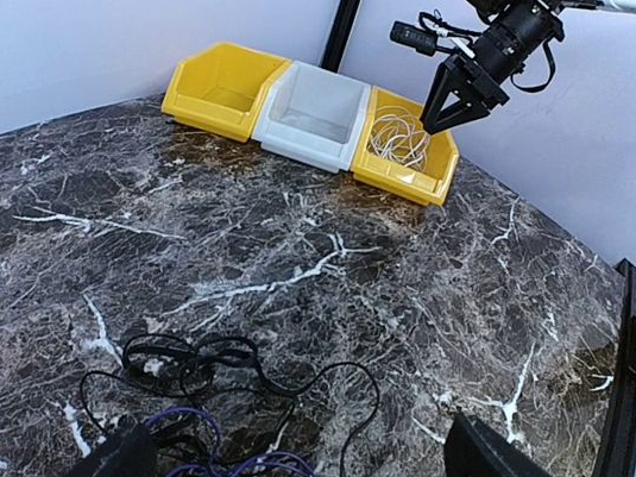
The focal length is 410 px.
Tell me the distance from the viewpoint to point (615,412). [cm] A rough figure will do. 33 centimeters.
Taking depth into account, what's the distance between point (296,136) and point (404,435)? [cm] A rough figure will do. 34 centimeters.
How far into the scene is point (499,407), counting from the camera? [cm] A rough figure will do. 31 centimeters.
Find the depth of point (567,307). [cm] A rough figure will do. 44 centimeters.
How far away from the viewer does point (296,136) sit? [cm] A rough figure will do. 46 centimeters.
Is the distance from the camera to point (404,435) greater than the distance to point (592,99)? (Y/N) N.
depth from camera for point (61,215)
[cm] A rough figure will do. 33 centimeters.
